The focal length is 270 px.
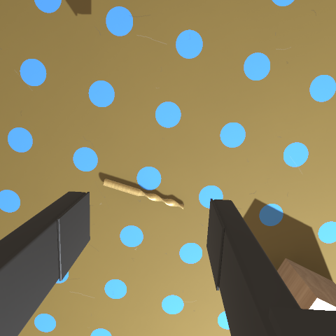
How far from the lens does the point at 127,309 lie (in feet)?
0.771

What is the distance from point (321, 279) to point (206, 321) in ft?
0.339

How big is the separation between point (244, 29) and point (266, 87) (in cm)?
4.4

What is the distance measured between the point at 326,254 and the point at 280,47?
0.559ft

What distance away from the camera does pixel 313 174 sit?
209mm

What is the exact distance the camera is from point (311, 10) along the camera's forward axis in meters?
0.185

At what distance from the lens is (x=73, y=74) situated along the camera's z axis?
196 mm

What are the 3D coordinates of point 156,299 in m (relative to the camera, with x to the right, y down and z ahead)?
(-0.010, 0.115, 0.233)

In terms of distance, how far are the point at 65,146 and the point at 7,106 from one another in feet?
0.169

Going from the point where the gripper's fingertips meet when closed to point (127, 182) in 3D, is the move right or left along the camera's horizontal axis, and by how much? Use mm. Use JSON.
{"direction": "left", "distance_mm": 23}

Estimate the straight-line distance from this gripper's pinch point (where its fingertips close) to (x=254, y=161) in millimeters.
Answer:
119

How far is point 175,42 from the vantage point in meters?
0.190

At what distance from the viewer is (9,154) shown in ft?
0.683

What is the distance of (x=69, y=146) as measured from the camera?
0.206 metres

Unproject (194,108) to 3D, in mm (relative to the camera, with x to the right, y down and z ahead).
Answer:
(20, -44, 200)

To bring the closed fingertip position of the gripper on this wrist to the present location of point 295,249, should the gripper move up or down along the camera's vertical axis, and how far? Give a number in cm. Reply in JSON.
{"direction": "down", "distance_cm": 4.4}

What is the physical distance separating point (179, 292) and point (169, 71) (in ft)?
0.598

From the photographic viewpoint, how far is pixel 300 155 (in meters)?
0.206

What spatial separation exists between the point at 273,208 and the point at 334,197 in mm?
49

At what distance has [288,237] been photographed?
22.0 cm

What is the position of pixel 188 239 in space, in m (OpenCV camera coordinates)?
(0.017, 0.059, 0.221)
